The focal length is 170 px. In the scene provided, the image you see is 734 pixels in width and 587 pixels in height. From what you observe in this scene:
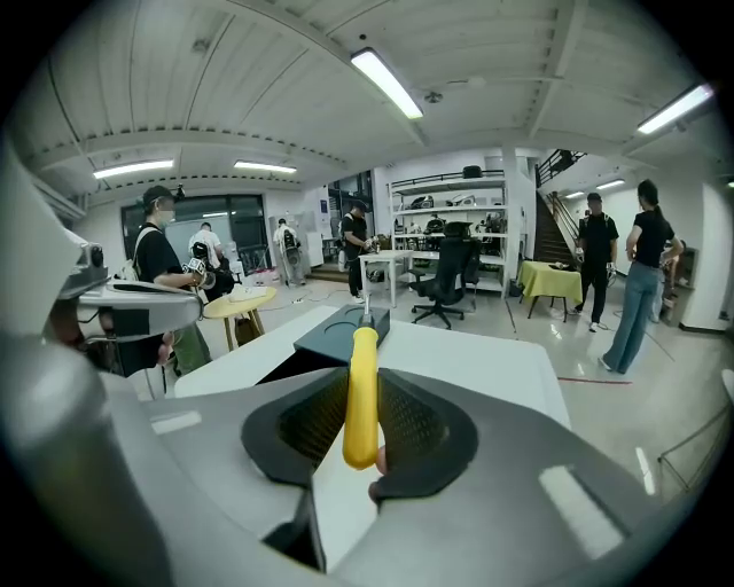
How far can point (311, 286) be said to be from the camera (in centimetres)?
406.1

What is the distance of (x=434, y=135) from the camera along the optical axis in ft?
8.16

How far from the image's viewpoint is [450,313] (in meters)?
2.18

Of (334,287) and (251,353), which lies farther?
(334,287)

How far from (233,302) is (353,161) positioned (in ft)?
13.44

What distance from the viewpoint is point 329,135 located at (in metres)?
2.41

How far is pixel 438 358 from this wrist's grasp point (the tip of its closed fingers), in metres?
0.34

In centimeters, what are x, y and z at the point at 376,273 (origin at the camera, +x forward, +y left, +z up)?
(391.7, -23.6, 30.8)

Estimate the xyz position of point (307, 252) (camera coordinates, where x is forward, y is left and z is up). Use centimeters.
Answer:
(484.8, 170.2, 99.4)

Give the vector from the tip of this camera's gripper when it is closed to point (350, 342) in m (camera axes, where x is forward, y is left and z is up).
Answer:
(0.256, 0.028, -0.067)

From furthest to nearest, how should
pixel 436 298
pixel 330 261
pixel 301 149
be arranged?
pixel 330 261 > pixel 301 149 > pixel 436 298

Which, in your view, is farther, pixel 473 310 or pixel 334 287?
pixel 334 287

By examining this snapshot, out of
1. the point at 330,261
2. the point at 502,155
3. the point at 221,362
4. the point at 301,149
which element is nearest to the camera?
the point at 221,362

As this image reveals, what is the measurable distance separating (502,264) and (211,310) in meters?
3.65

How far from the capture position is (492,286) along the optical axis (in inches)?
99.67

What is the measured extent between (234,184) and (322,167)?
7.519 feet

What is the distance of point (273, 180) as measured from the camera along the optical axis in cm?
406.5

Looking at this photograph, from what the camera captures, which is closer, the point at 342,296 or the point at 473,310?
the point at 473,310

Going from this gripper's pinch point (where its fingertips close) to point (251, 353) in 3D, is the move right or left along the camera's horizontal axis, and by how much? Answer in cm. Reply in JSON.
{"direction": "left", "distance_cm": 33.2}

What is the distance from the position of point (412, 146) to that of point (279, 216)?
369.0 cm

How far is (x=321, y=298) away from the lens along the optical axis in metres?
3.19

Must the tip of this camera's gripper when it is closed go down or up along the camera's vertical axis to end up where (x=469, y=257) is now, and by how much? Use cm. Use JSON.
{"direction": "up", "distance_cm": 37.0}

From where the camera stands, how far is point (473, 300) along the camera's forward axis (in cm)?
241.8

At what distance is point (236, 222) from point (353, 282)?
150.39 inches

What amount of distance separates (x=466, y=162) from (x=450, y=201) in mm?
6074

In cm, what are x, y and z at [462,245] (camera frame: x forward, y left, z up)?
(153.3, -93.6, 39.8)

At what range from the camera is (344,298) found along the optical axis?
3.08m
